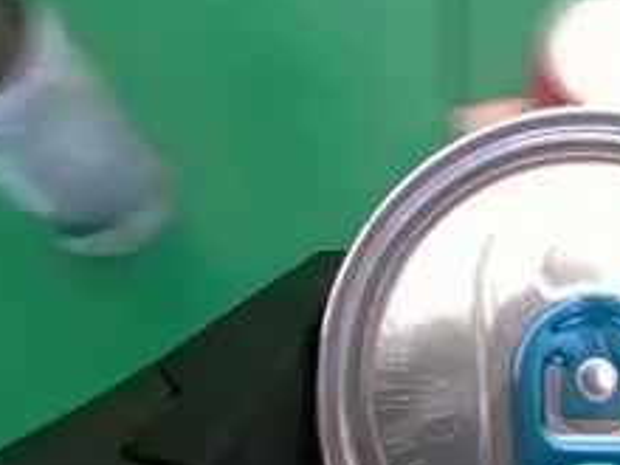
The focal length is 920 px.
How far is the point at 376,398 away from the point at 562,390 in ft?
0.055

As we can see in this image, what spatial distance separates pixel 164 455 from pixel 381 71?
430 mm

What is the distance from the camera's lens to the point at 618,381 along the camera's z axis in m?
0.078

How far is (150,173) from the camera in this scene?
0.437m

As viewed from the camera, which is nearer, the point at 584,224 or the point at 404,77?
the point at 584,224

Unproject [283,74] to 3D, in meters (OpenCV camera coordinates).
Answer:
(-0.013, -0.084, 0.489)

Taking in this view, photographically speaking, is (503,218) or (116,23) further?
(116,23)

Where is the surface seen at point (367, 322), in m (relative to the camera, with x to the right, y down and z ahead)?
(0.006, 0.008, 0.085)

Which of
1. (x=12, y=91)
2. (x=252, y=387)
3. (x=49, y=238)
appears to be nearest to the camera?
(x=252, y=387)

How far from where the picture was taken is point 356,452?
0.278 ft

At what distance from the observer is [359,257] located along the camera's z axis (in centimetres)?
8.7

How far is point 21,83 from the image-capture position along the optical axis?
0.321 m

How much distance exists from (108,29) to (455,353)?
1.513ft

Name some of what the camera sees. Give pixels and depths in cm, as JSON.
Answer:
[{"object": "can", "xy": [590, 370], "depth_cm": 7.8}]

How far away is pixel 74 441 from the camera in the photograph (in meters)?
0.069

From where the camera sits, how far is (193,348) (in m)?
0.083

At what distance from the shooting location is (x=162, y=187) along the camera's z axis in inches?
17.74
